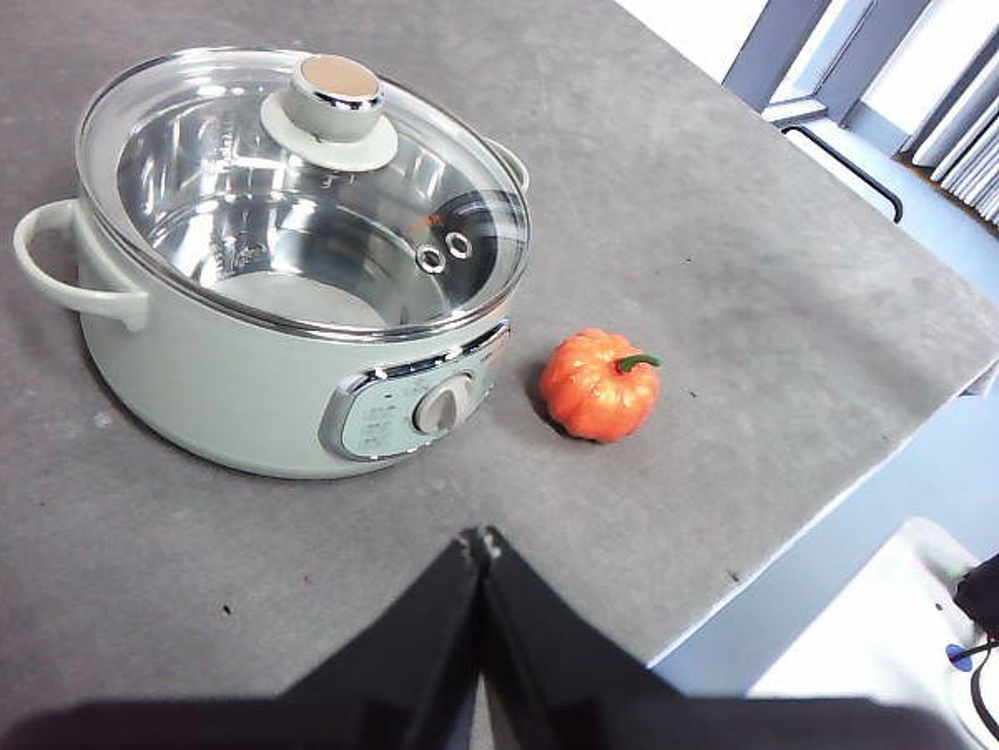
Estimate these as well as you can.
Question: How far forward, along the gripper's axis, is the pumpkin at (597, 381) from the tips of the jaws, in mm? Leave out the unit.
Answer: 364

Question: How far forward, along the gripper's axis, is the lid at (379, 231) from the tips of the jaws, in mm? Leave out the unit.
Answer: 402

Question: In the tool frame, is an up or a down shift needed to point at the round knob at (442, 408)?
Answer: down

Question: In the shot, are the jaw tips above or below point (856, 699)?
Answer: above

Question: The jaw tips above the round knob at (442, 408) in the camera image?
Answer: no

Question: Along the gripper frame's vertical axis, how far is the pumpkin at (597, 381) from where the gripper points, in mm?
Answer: down 94

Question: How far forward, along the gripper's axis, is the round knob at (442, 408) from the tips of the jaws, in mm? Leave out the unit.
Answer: 255

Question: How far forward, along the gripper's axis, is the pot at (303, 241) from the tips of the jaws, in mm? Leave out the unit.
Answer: 410

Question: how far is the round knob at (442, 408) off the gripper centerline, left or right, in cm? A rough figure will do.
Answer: left 2

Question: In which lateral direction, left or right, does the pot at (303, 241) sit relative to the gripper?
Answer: left

